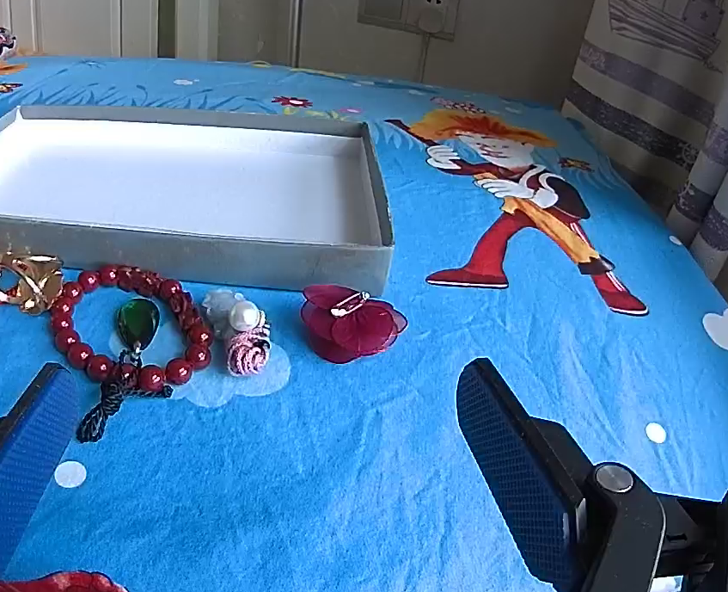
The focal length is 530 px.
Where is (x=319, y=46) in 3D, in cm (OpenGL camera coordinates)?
(-7.2, 45.6, -90.0)

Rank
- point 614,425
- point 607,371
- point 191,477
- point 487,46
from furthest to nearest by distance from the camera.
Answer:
point 487,46 → point 607,371 → point 614,425 → point 191,477

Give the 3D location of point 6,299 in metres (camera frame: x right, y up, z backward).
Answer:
(-0.181, -0.006, -0.227)

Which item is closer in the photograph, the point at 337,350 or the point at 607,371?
the point at 337,350

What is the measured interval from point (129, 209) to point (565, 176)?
378 mm

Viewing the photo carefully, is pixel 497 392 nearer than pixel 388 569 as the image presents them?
Yes

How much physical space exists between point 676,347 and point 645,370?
0.04m

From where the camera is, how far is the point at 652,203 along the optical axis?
1.934ft

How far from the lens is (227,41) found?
91.4 cm

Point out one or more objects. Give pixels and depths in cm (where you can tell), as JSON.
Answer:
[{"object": "shallow grey box", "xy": [143, 241], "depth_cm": 25.0}, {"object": "red bead bracelet", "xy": [131, 327]}]

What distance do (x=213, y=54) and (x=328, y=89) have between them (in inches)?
18.98

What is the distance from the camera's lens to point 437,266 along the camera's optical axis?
32.0 centimetres

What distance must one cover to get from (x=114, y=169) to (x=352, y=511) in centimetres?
29.0

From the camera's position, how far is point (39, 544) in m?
0.15

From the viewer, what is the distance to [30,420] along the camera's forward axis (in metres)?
0.08

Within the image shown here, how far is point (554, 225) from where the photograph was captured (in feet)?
1.27

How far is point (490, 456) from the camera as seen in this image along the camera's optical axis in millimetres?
101

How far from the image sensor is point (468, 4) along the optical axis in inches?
32.11
